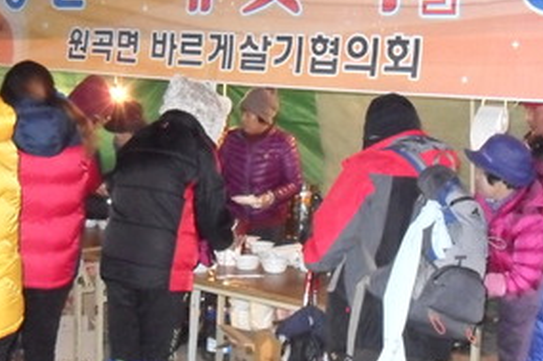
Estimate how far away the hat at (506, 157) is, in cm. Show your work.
Opposite edges: (482, 144), (535, 179)
Actual size ≈ 23.4 cm
Size in the image = sqrt((535 - 482)^2 + (179 - 144)^2) = 64 px
Focal length ≈ 930 px
Distance from the camera = focal length * actual size / size in the image = 930 * 23.4 / 64 = 340.0 cm
